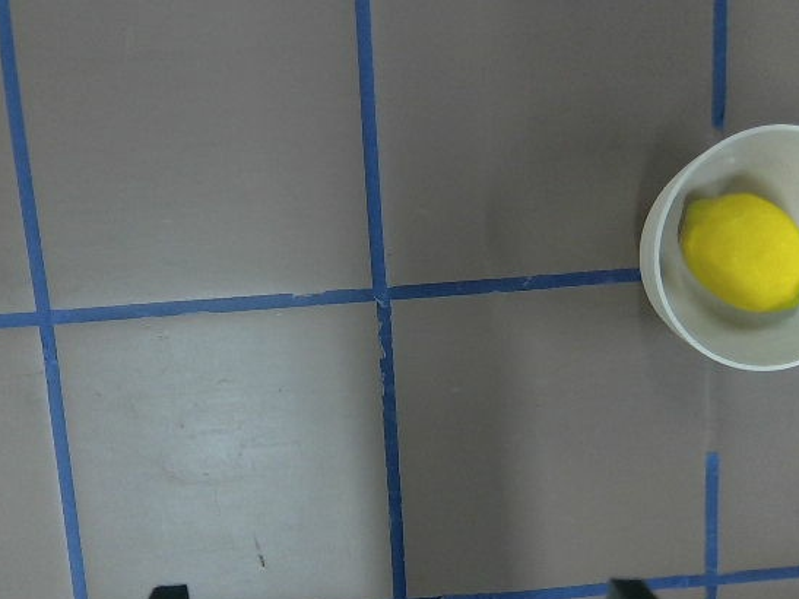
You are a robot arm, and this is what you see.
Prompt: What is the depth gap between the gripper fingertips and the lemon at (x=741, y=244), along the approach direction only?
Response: 28.2 cm

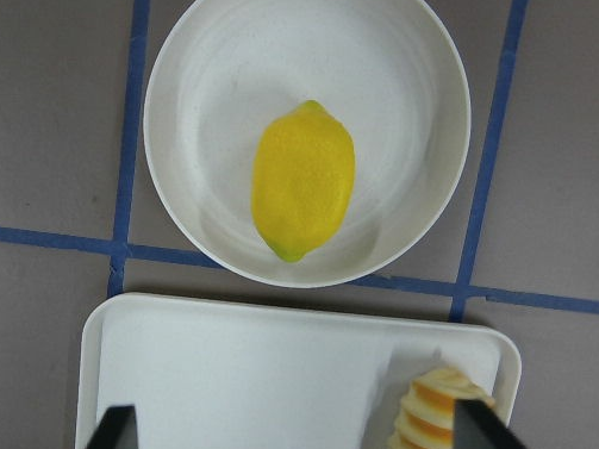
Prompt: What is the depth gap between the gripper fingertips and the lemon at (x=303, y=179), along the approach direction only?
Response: 15.3 cm

